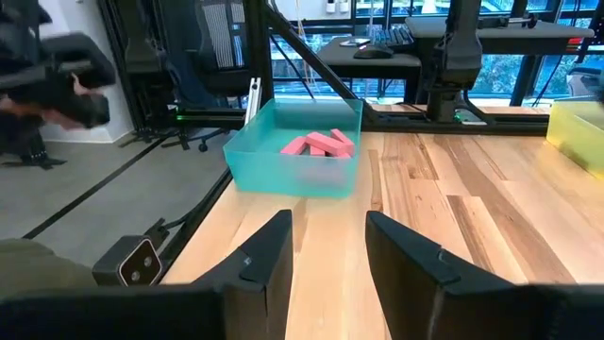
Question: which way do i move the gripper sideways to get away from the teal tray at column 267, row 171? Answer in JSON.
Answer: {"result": "right"}

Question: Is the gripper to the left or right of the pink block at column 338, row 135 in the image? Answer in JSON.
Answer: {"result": "left"}

